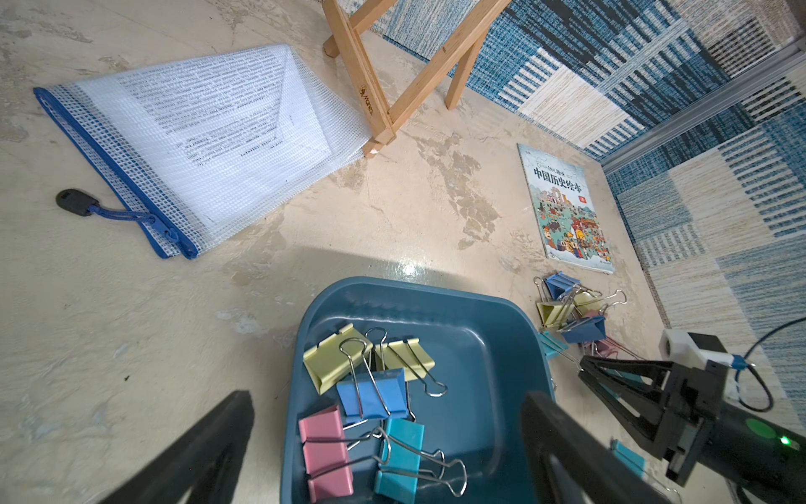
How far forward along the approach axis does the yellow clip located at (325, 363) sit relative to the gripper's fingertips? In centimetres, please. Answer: 9.9
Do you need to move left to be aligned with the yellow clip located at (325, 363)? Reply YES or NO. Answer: YES
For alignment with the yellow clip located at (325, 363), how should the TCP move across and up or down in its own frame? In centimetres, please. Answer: 5.1 left; 9.3 down
